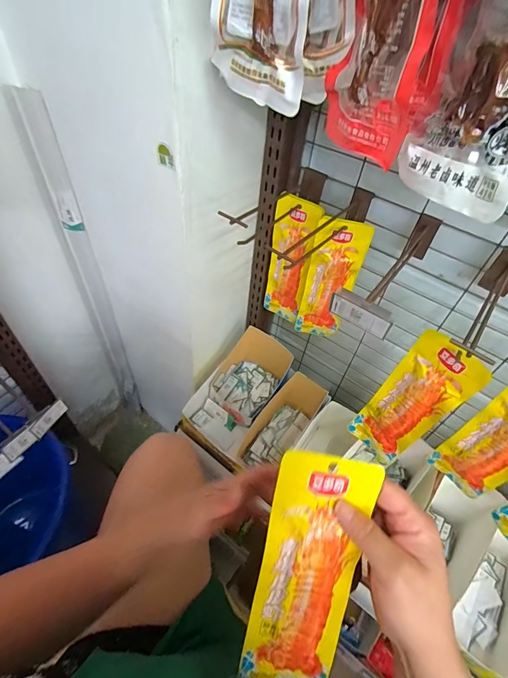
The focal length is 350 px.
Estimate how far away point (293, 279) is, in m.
0.577
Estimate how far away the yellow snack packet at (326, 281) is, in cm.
56.1
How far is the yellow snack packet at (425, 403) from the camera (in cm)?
42.5
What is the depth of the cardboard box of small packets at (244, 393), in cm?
71.4
